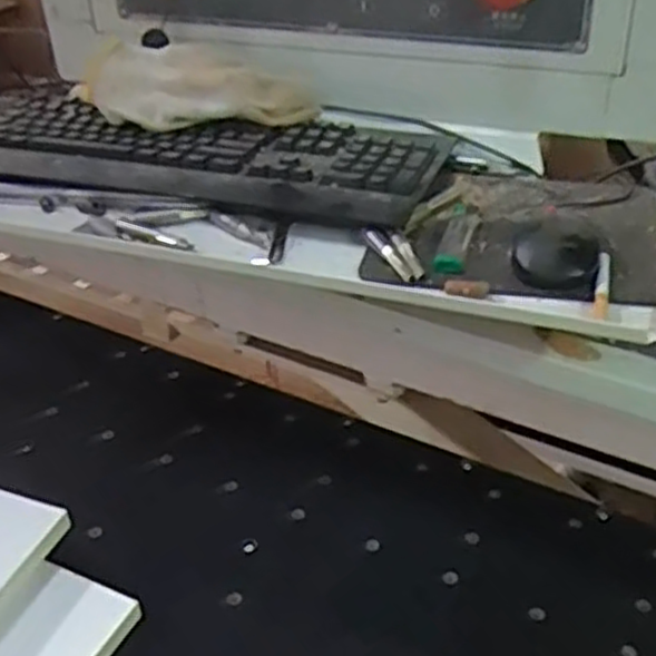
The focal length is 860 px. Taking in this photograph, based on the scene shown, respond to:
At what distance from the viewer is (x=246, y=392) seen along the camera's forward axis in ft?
2.86

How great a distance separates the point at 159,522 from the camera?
74.7 centimetres

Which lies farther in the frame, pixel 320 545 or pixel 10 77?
pixel 10 77

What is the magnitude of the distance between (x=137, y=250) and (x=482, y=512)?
36.4 cm

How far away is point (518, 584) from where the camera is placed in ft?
2.22

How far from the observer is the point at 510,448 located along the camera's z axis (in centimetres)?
136.9

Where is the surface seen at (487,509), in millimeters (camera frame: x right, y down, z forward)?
(138, 157, 735)

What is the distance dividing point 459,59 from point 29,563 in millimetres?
540

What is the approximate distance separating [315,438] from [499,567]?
21.4 cm

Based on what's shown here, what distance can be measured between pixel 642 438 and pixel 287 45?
63.1 centimetres

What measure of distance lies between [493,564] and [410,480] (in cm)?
10.7

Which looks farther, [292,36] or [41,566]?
[292,36]

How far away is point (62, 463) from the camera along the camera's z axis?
2.698ft

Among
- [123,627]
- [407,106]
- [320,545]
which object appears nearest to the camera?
[123,627]

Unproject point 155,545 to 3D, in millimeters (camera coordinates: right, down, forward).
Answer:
(-146, 184, 726)

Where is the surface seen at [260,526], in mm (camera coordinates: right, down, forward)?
(-58, 170, 735)

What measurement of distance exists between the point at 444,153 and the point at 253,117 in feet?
0.57

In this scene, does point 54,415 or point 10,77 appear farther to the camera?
point 10,77

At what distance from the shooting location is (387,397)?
1214mm

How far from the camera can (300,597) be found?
0.67 m

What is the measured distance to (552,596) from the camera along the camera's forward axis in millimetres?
664

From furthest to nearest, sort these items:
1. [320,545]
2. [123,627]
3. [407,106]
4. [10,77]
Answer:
[10,77]
[407,106]
[320,545]
[123,627]

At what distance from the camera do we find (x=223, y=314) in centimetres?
128.6
